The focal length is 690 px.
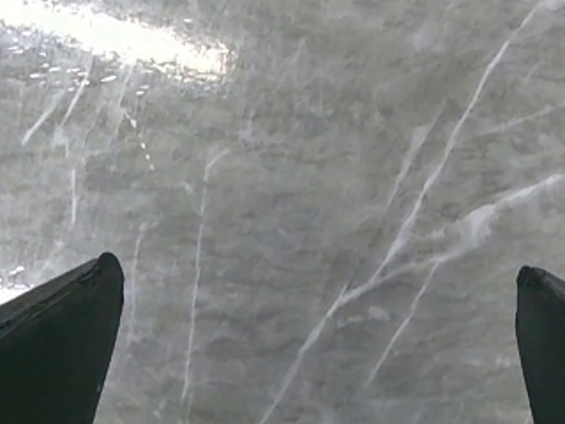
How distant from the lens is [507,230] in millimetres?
283

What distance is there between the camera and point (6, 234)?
26.0 centimetres

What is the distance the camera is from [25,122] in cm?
25.6

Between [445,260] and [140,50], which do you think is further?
[445,260]

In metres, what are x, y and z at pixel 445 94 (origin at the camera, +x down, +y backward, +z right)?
(-0.047, -0.273, 0.066)

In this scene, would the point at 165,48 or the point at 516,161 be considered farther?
the point at 516,161

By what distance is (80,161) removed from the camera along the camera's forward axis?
0.260m

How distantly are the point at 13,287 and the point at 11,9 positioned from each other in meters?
0.100

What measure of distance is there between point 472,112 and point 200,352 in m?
0.144

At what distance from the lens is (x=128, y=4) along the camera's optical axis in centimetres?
25.6

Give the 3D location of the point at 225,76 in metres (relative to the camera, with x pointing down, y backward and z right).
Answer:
(-0.051, -0.263, -0.021)

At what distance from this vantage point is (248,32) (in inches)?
10.31

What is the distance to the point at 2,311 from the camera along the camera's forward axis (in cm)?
11.6

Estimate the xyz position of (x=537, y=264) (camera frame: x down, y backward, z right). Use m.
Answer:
(0.022, -0.286, 0.108)

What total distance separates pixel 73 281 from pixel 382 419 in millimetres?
187

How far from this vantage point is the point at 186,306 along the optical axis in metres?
0.270

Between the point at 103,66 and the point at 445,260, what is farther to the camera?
the point at 445,260

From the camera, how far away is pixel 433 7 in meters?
0.269

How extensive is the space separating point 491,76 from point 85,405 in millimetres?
207

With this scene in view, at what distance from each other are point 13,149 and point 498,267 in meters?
0.195

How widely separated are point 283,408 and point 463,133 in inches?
5.22
